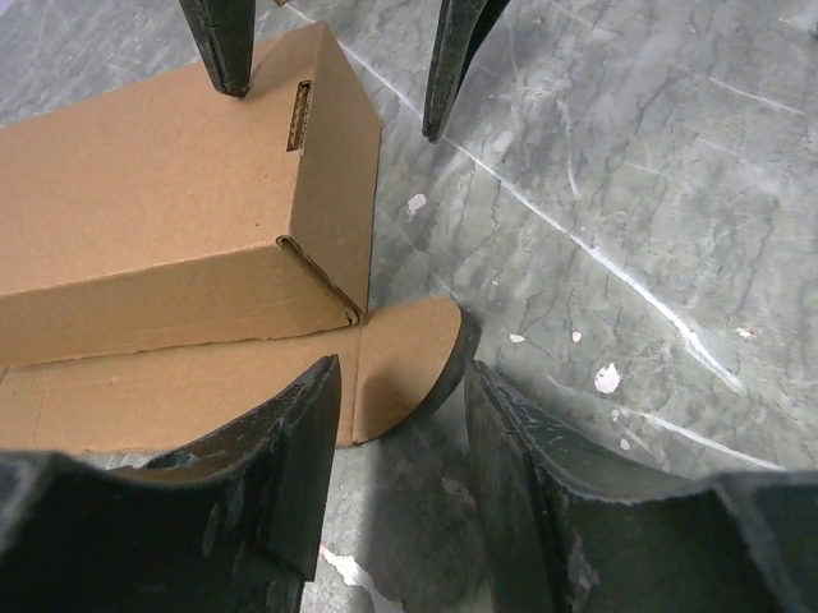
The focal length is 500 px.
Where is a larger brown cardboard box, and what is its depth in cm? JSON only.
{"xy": [177, 213], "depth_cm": 15.1}
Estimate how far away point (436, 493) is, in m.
0.14
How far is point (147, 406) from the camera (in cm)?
18.7
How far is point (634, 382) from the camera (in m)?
0.14
